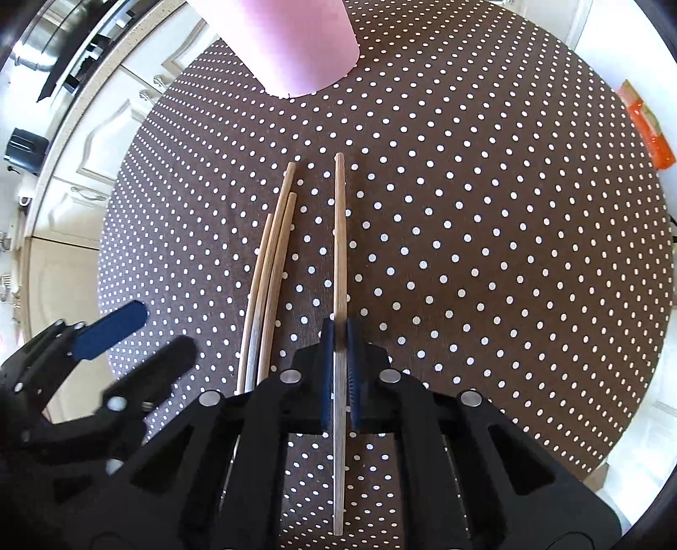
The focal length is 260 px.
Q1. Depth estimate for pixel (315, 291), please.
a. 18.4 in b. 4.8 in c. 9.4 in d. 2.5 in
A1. b. 4.8 in

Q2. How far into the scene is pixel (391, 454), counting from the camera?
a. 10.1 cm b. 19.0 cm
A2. a. 10.1 cm

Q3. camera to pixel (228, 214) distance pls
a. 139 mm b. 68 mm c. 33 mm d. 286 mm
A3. a. 139 mm

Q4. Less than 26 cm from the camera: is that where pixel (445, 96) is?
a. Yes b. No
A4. a. Yes

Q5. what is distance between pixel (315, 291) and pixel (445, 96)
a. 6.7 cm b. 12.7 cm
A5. b. 12.7 cm

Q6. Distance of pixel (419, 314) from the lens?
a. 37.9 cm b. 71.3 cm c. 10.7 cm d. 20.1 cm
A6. c. 10.7 cm

